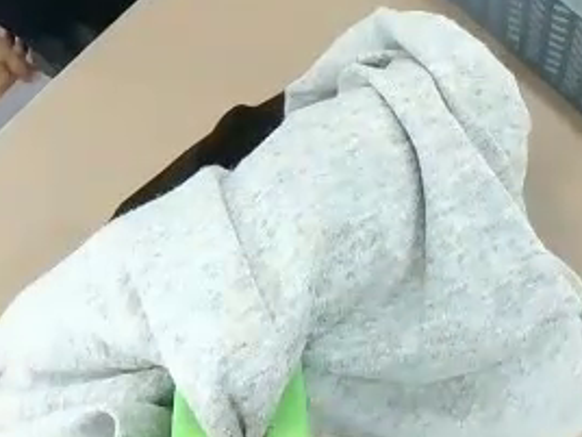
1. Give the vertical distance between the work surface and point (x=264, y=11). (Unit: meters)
~0.000 meters.
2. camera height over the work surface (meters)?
~0.506 meters.
